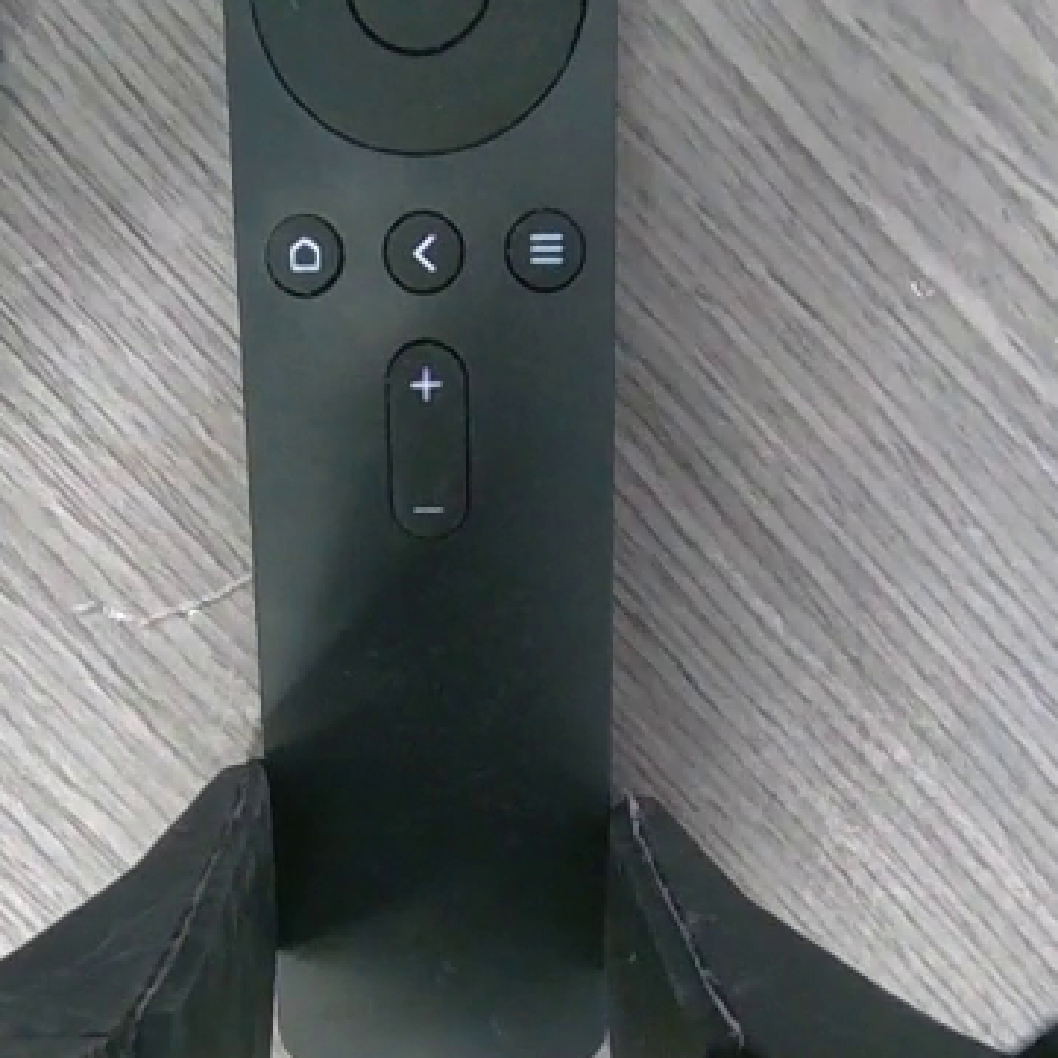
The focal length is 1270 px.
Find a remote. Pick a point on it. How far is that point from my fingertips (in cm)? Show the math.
Where the fingertips would meet: pixel (452, 819), depth ~ 14.9 cm
Remote: pixel (423, 77), depth ~ 12.1 cm
Forward = object depth - fingertip depth = 12.1 - 14.9 = -2.8 cm
Right of the fingertips ~ -0.2 cm
Down from the fingertips ~ -7.4 cm
Distance = sqrt(forward**2 + right**2 + down**2) = sqrt((-2.8)**2 + (-0.2)**2 + (-7.4)**2) = 7.9 cm
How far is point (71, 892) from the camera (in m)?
0.160
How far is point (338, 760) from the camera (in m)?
0.137
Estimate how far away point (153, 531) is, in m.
0.148
